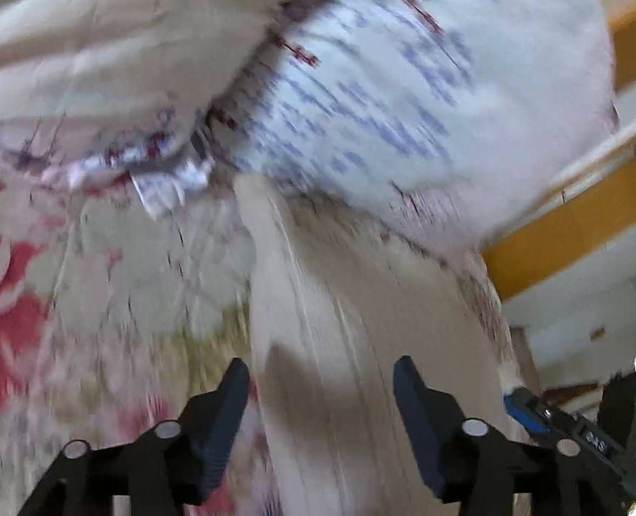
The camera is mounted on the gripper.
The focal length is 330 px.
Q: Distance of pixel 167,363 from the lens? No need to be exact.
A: ~13 cm
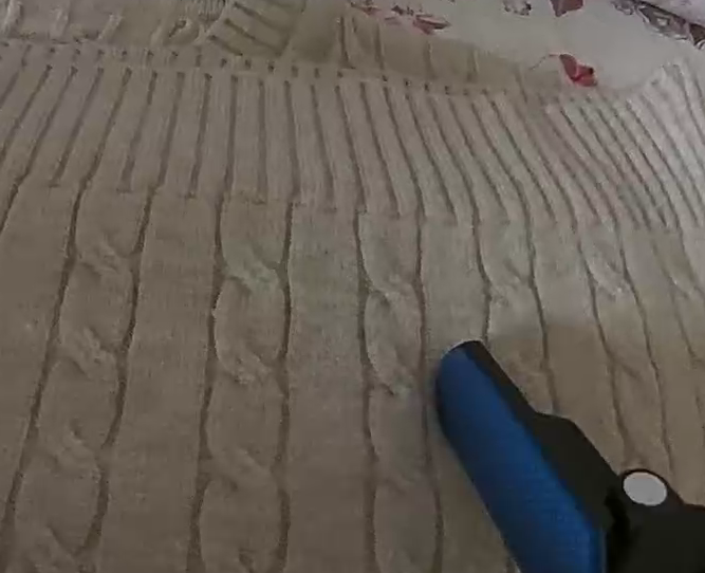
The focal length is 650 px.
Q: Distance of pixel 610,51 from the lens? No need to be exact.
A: ~23 cm
